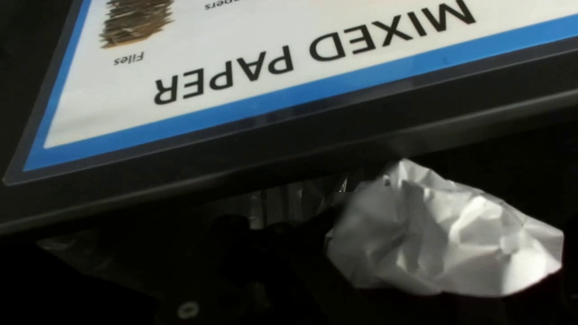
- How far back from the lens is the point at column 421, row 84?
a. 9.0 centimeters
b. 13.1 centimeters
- b
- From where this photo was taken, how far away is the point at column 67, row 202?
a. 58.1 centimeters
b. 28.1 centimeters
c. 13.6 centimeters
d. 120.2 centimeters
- c
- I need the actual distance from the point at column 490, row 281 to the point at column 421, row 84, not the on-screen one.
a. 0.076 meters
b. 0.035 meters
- a
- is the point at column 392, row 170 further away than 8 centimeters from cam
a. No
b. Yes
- b
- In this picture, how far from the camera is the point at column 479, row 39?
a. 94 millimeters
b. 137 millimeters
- b
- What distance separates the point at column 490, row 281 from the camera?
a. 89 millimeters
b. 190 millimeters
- a
